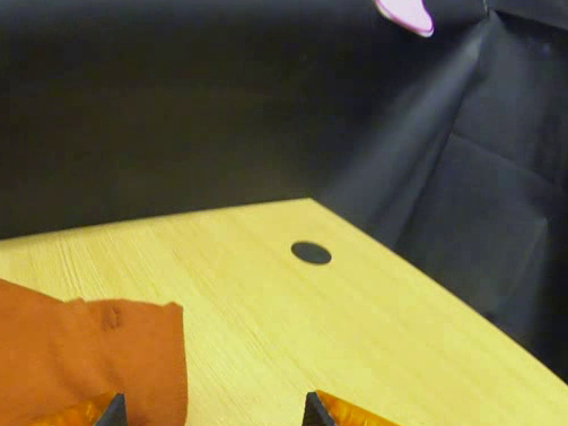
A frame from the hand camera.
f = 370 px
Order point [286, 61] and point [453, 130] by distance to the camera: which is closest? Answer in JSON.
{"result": "point [286, 61]"}
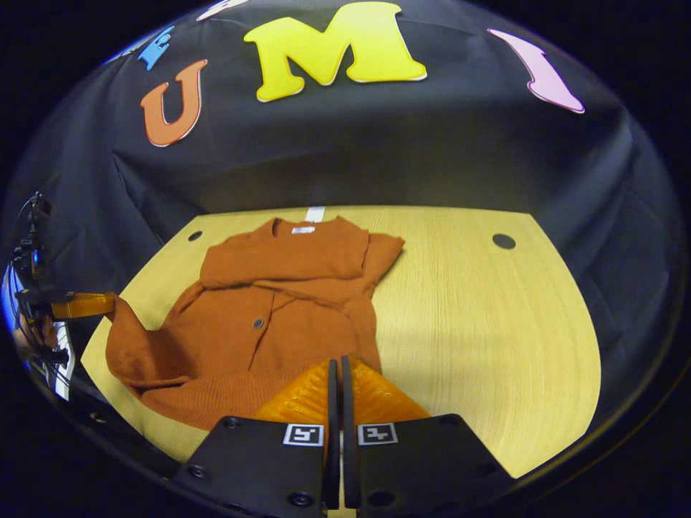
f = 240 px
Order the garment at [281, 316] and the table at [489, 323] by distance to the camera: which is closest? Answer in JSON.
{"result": "table"}
